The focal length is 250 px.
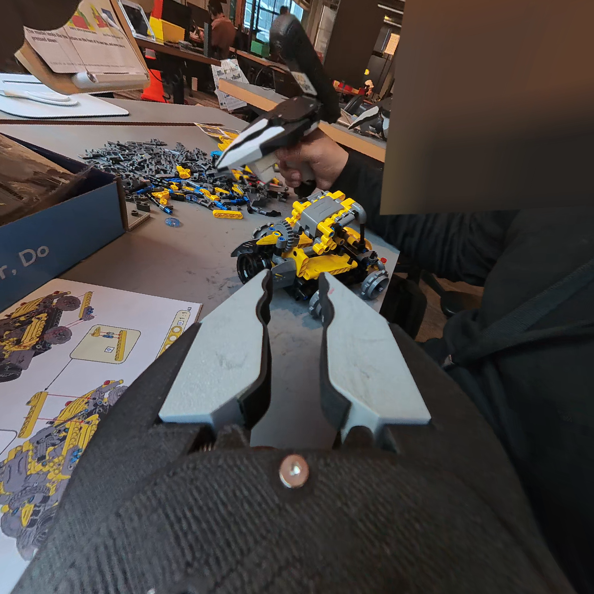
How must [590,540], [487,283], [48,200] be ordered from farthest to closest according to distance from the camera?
[487,283], [48,200], [590,540]

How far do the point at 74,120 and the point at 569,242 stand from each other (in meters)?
0.712

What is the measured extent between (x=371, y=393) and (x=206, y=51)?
2.708 metres

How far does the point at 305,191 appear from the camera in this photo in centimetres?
41.6

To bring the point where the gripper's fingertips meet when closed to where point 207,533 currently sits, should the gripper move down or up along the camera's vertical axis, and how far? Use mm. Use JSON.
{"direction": "down", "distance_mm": 55}

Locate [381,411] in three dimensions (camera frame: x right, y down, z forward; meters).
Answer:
(0.022, 0.030, 0.064)

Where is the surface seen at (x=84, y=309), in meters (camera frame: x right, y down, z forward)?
(-0.157, 0.009, 0.184)

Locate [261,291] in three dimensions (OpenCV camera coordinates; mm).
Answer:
(-16, -2, 111)

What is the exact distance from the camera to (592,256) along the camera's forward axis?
191 millimetres

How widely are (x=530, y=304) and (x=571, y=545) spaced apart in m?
0.150

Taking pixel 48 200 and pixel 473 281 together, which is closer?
pixel 48 200

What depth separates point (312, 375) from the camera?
0.660 ft

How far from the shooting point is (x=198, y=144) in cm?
53.1

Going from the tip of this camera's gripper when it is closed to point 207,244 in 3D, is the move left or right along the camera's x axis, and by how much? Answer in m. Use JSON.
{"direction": "left", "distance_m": 0.103}

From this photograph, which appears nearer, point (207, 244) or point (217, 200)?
point (207, 244)

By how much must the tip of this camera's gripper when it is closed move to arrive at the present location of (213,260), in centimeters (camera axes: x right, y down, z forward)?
(-9.0, -2.4, 11.8)

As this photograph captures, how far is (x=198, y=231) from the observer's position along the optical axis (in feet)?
0.989

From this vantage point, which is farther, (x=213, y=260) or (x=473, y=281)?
(x=473, y=281)

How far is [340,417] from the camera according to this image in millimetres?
72

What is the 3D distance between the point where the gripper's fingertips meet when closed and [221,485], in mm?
117

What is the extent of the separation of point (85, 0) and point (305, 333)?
667 millimetres

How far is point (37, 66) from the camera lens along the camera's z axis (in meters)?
0.322

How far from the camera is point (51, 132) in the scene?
0.380 meters

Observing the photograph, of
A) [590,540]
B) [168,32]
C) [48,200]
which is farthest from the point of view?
[168,32]

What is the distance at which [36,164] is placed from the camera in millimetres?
186

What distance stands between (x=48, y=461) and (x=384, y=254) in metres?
0.418

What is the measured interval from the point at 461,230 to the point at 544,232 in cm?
16.3
